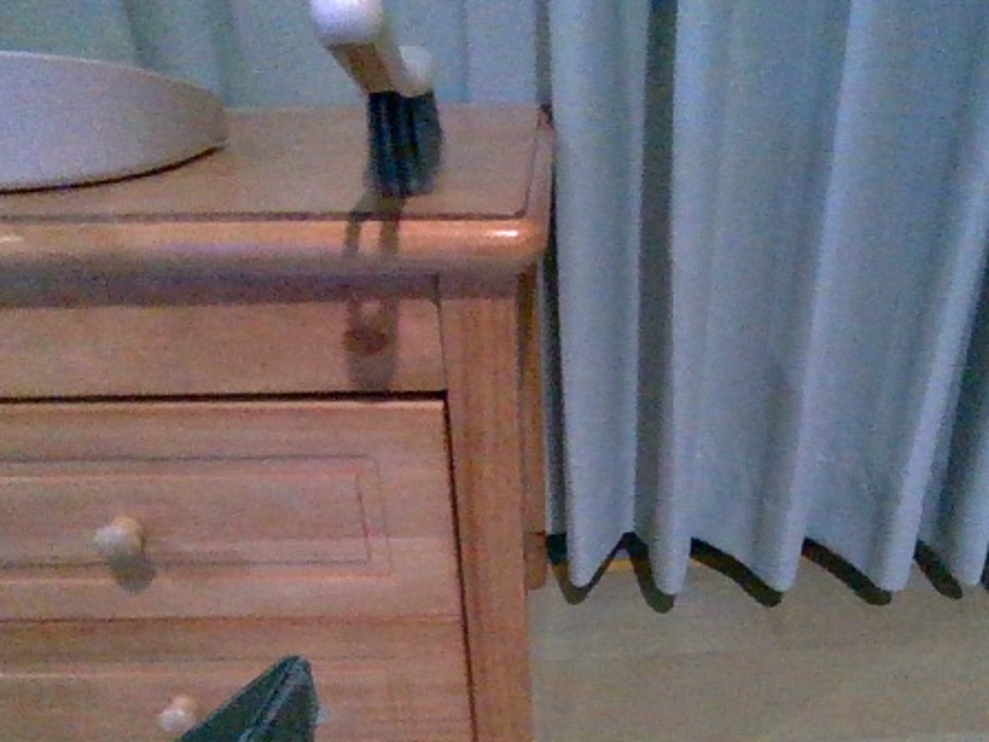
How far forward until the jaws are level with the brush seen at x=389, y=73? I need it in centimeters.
42.0 cm.
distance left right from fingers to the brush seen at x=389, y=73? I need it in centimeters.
Left by 11.4 cm.
